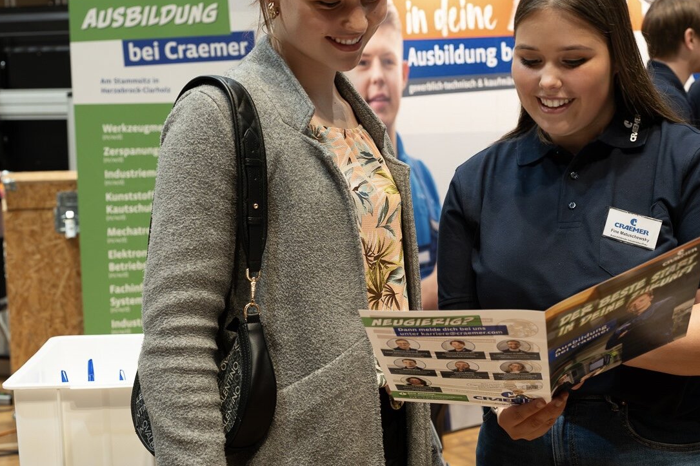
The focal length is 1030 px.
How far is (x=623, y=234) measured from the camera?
131 cm

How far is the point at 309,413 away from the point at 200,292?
0.66ft

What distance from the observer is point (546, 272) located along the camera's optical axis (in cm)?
135

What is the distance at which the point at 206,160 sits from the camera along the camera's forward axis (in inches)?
48.2

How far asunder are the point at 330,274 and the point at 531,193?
32 cm

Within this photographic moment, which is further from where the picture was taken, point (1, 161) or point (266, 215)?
point (1, 161)

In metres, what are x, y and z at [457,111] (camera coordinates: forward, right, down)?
(4.78, 0.50, -0.56)

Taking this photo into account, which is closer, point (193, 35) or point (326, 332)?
point (326, 332)

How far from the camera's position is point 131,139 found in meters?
4.06

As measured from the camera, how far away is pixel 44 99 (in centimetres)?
573

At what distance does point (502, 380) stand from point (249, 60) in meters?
0.54

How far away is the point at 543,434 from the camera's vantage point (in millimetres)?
1380

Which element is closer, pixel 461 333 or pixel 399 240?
pixel 461 333

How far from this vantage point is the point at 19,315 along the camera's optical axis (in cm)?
481

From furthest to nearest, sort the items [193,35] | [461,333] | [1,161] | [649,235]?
[1,161] > [193,35] > [649,235] > [461,333]

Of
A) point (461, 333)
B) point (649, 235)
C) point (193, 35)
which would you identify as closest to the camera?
point (461, 333)

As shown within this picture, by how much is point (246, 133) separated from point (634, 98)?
1.70ft

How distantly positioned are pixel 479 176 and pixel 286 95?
13.4 inches

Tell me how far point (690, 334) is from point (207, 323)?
1.93ft

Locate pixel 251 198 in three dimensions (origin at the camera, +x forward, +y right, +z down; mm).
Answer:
(1246, -116, -41)

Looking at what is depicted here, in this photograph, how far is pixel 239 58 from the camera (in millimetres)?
4153

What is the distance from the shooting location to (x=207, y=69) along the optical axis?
412 cm

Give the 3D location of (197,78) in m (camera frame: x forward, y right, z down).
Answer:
(1.30, -0.19, -0.19)
